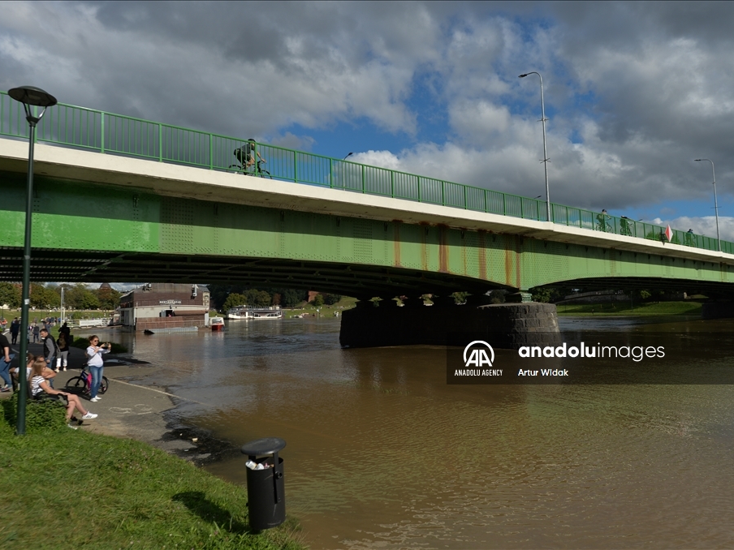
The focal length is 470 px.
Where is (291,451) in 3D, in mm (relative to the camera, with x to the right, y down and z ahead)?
(-1299, 3036, 8209)

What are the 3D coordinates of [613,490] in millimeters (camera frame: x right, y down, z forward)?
(3250, 2841, 6139)

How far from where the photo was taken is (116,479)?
5.47 meters

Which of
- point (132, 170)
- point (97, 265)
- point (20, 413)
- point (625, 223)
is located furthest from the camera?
point (625, 223)

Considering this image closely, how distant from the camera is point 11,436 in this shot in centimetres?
636

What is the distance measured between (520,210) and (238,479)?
1809 centimetres

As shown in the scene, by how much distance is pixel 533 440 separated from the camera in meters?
8.53

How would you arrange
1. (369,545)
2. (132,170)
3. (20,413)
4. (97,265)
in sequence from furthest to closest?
1. (97,265)
2. (132,170)
3. (20,413)
4. (369,545)

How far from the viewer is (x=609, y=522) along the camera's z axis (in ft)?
17.4

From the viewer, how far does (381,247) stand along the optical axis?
18101 millimetres

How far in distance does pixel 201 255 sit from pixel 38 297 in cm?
8027

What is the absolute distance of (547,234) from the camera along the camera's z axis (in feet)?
73.2

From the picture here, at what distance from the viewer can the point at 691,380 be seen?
14360mm

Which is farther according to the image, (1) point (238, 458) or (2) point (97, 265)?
(2) point (97, 265)

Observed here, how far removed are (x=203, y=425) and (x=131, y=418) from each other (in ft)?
5.19

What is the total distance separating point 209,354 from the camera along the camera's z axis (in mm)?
26617

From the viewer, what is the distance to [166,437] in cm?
884

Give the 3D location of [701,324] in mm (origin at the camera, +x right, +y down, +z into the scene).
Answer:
(32445, 4768, 44906)

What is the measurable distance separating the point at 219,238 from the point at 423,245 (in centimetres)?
824

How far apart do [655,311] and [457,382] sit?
70.0 m

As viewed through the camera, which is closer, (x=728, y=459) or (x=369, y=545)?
(x=369, y=545)

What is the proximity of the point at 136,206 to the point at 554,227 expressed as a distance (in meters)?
17.3

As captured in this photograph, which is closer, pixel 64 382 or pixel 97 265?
pixel 64 382
